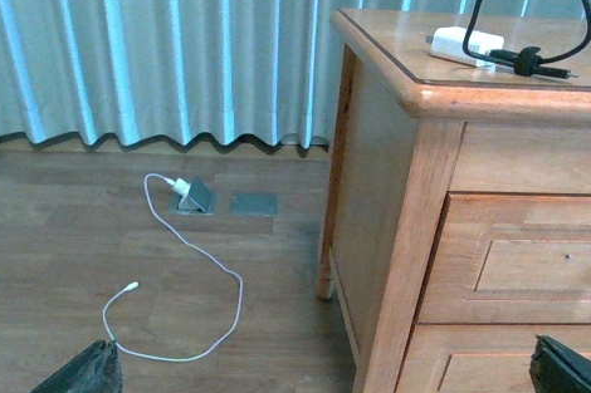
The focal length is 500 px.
For alignment with the drawer at (524, 259), what lateral step should the arm take? In cm, please. No need to be exact. Answer in a sentence. Answer: Relative to the jaws, the side-to-side position of the drawer at (524, 259) is 23 centimeters to the right.
How far must I push the gripper forward so the fingertips line up with the drawer at (524, 259)? In cm, please. No need to be exact. Answer in a sentence. Answer: The remaining forward travel before the fingers are even with the drawer at (524, 259) is 33 centimeters.
